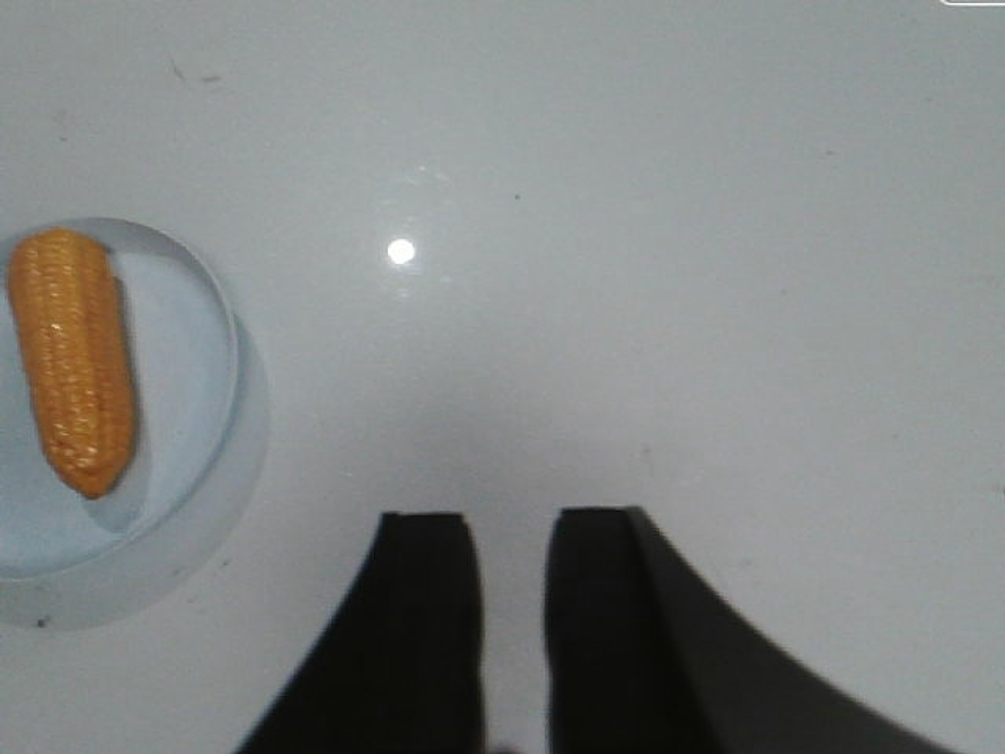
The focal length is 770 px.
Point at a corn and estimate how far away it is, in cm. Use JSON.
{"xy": [60, 283], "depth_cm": 37.1}
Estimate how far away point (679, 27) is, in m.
0.44
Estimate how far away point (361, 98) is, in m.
0.45
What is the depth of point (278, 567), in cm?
35.3
